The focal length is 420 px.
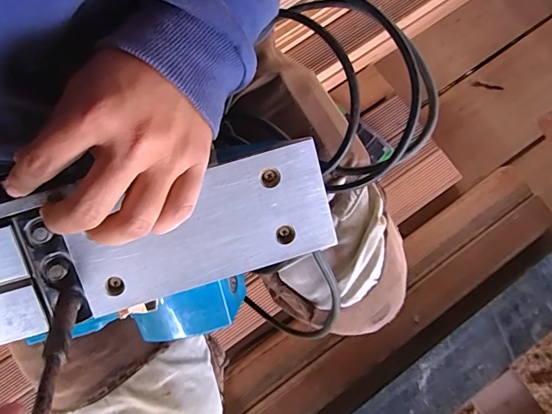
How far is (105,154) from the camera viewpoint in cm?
20.9

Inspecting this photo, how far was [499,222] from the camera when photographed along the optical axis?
883 mm

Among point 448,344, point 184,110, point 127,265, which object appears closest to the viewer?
point 184,110

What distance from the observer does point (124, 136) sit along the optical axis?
0.676 feet

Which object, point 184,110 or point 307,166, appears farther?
point 307,166

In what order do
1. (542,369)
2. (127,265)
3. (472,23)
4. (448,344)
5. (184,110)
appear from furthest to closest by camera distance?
(542,369)
(472,23)
(448,344)
(127,265)
(184,110)

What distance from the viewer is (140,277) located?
0.889 feet

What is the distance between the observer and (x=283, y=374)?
2.712 ft

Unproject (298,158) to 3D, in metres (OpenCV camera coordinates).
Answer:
(0.013, -0.032, 0.267)

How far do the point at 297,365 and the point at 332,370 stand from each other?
65 mm

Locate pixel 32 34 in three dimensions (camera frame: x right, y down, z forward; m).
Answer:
(-0.137, -0.097, 0.212)

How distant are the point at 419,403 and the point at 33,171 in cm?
76.8

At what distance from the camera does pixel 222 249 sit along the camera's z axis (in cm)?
27.7

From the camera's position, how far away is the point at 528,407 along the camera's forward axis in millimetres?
805

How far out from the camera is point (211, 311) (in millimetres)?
302

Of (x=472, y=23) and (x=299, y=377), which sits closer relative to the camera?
(x=299, y=377)

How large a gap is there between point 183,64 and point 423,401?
75.7cm

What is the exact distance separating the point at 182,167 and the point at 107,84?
0.060 meters

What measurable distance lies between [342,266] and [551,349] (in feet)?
5.770

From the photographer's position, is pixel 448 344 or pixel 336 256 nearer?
pixel 336 256

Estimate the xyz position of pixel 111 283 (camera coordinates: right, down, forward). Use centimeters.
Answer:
(-10.8, 4.8, 27.3)

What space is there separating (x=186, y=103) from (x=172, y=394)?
0.246 m

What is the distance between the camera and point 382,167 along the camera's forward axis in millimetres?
325
